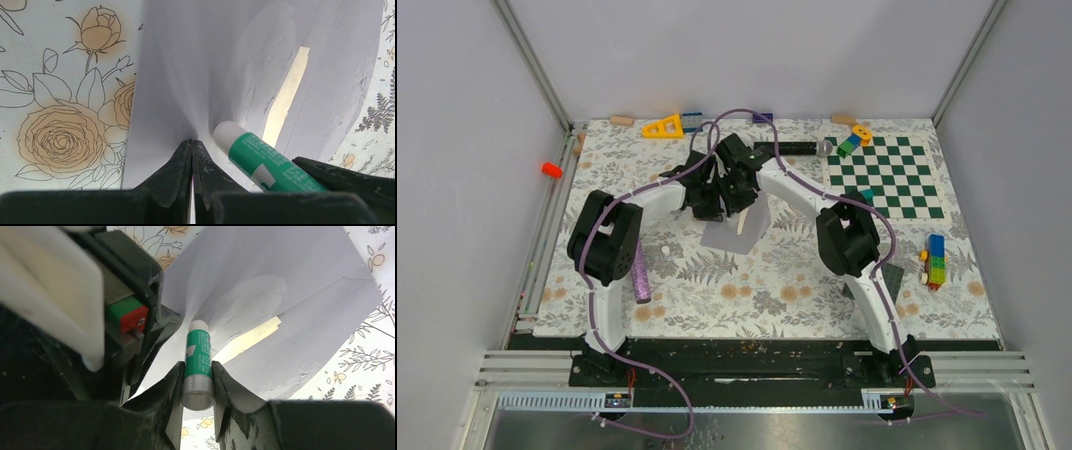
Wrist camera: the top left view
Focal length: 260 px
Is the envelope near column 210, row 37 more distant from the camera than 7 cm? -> yes
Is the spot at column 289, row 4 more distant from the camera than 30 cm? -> no
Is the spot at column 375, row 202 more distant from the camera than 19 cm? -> no
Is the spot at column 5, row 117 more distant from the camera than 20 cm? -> no
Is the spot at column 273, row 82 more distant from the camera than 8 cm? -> yes
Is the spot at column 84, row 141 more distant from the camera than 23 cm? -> no
